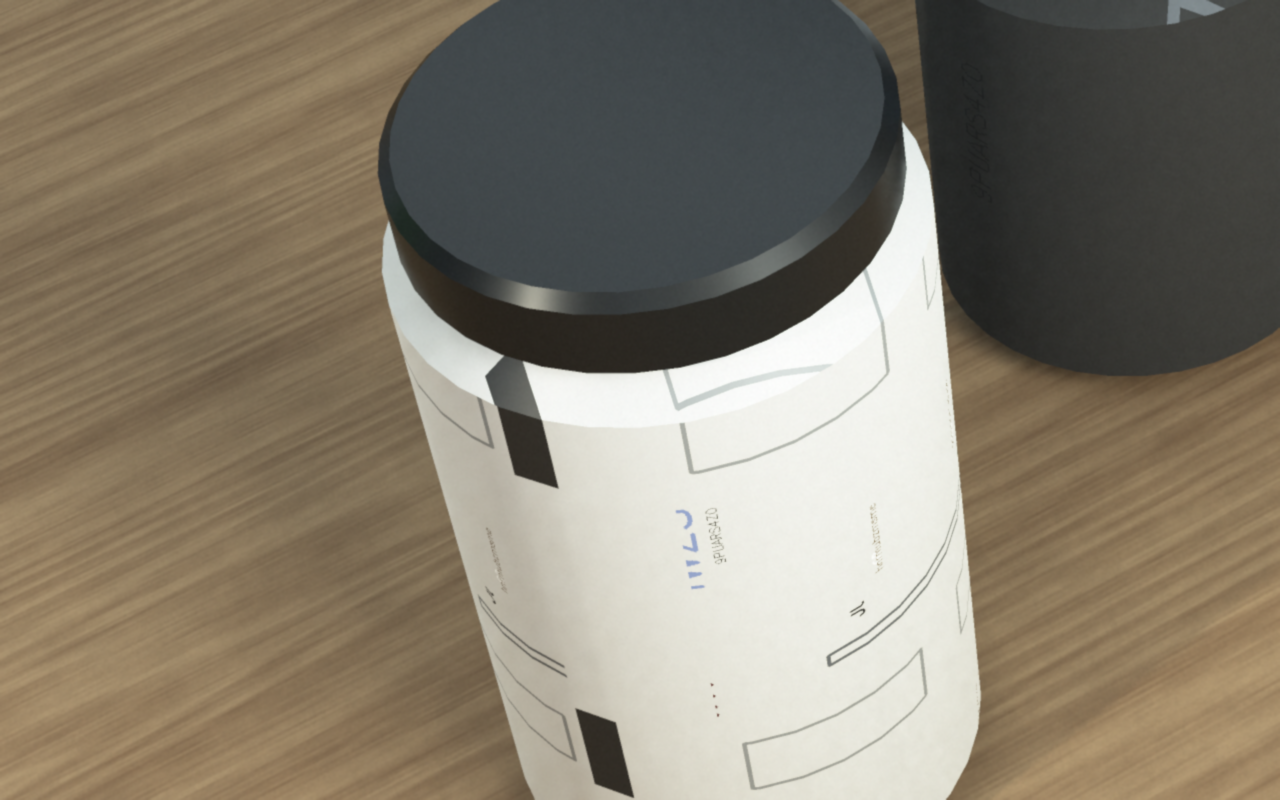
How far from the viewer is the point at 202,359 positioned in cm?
58.1

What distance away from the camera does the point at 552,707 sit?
451mm

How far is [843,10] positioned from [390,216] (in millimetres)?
69

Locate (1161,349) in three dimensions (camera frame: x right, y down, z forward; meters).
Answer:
(0.092, -0.009, 0.531)

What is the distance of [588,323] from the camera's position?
0.38m

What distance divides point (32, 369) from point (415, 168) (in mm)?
206

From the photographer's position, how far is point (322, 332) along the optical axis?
1.908 feet

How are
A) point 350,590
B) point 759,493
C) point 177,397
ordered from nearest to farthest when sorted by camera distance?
point 759,493
point 350,590
point 177,397

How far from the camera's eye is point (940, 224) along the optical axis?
0.55 metres

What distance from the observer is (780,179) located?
0.39 meters

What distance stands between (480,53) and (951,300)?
0.17 meters

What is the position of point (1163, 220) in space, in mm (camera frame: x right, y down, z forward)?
(89, -30, 508)

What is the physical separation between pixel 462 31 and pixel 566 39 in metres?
0.01

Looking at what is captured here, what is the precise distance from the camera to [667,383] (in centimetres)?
39.1

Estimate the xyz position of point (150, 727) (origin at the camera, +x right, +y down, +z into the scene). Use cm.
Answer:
(-8.5, 5.7, 52.1)

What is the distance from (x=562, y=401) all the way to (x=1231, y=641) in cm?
15.8

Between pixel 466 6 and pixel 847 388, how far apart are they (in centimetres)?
26.6

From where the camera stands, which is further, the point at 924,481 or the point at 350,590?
the point at 350,590

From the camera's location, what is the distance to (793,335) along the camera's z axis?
393 mm

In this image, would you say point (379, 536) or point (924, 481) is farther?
point (379, 536)

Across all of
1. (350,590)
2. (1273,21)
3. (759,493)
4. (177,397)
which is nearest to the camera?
(759,493)

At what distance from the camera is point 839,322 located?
1.297 ft
